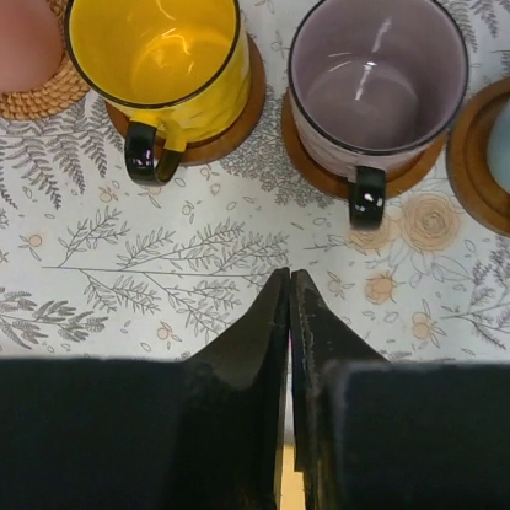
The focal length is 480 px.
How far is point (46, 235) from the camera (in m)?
0.32
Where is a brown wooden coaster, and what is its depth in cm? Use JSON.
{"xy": [203, 153], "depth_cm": 31.6}
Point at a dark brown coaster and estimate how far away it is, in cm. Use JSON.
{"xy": [487, 202], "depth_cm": 31.2}
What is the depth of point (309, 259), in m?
0.32
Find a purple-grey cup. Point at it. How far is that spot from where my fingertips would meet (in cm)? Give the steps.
Where the fingertips would meet: pixel (290, 280), depth ~ 14.9 cm
Purple-grey cup: pixel (377, 55), depth ~ 30.1 cm
Forward = object depth - fingertip depth = 30.1 - 14.9 = 15.2 cm
Right of the fingertips ~ 5.4 cm
Down from the fingertips ~ -12.2 cm
Total distance = sqrt(forward**2 + right**2 + down**2) = sqrt(15.2**2 + 5.4**2 + (-12.2)**2) = 20.2 cm
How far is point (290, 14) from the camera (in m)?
0.33
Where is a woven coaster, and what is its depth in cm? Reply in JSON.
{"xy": [65, 89], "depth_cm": 32.6}
